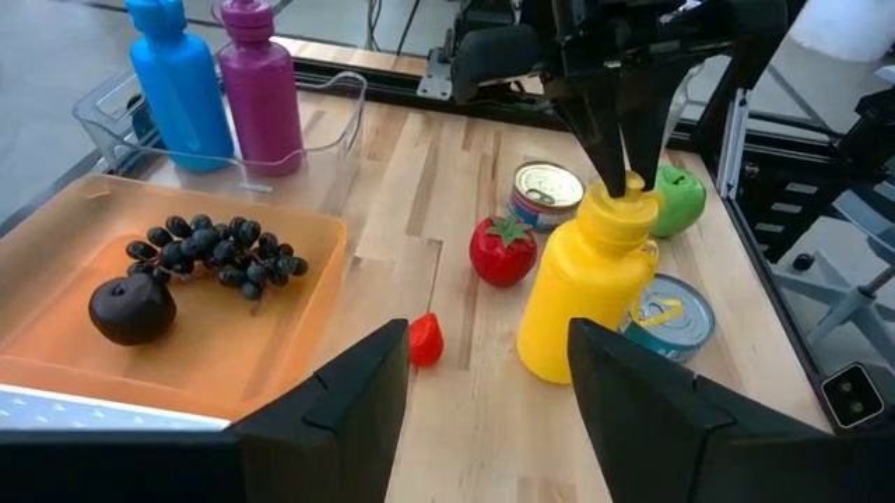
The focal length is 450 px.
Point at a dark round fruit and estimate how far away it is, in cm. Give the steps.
Pixel: (132, 306)
Opposite edges: (126, 279), (138, 343)
Size in pixels = sqrt((138 - 126)^2 + (343 - 279)^2) = 65 px
Physical size ≈ 5.2 cm
Distance = focal length * physical size / size in pixels = 450 * 5.2 / 65 = 36.0 cm
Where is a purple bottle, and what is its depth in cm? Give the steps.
Pixel: (256, 60)
Opposite edges: (226, 92), (293, 82)
Size in pixels = sqrt((293 - 226)^2 + (92 - 82)^2) = 68 px
Physical size ≈ 6.9 cm
Distance = focal length * physical size / size in pixels = 450 * 6.9 / 68 = 45.7 cm
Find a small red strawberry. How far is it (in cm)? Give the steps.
Pixel: (427, 343)
Opposite edges: (426, 315), (426, 365)
Size in pixels = 365 - 315 = 50 px
Physical size ≈ 4.1 cm
Distance = focal length * physical size / size in pixels = 450 * 4.1 / 50 = 36.9 cm
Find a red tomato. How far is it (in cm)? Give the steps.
Pixel: (501, 245)
Opposite edges: (503, 218), (503, 285)
Size in pixels = 285 - 218 = 67 px
Physical size ≈ 6.5 cm
Distance = focal length * physical size / size in pixels = 450 * 6.5 / 67 = 43.7 cm
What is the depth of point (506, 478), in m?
0.332
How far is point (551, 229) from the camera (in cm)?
52.2
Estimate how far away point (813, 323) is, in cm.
161.7
